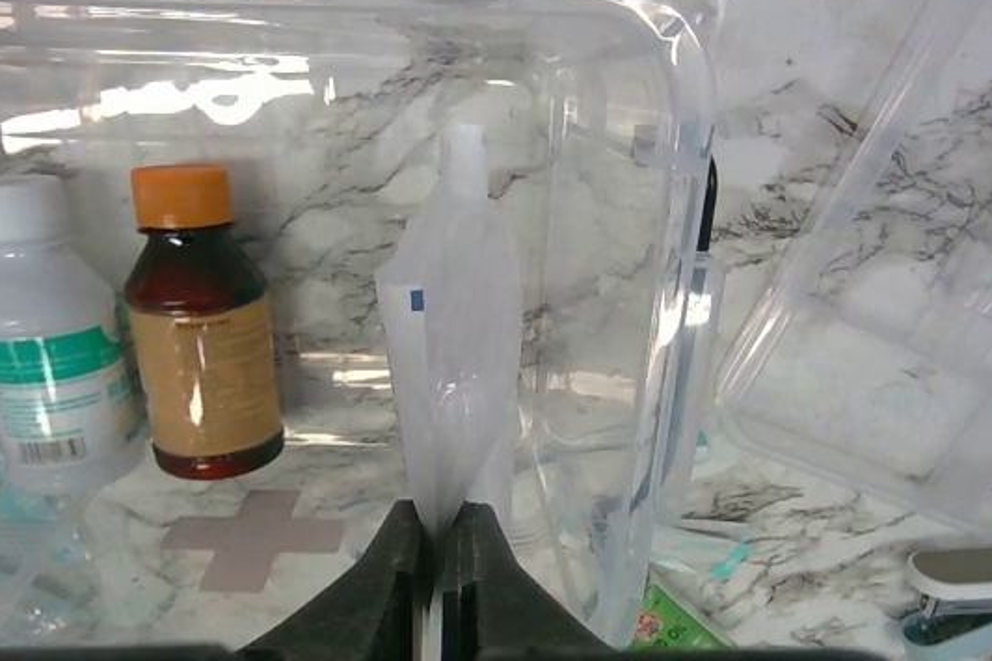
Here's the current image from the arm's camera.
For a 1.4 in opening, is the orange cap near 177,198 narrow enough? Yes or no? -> Yes.
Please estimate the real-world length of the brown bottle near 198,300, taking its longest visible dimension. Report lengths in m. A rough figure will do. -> I'd say 0.10 m.
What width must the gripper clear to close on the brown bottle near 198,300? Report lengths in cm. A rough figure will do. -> The brown bottle near 198,300: about 4 cm.
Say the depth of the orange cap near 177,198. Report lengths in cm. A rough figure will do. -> It's about 22 cm away.
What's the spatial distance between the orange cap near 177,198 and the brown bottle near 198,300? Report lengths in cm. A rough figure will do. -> Just about 3 cm.
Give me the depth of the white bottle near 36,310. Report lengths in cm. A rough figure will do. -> Roughly 22 cm.
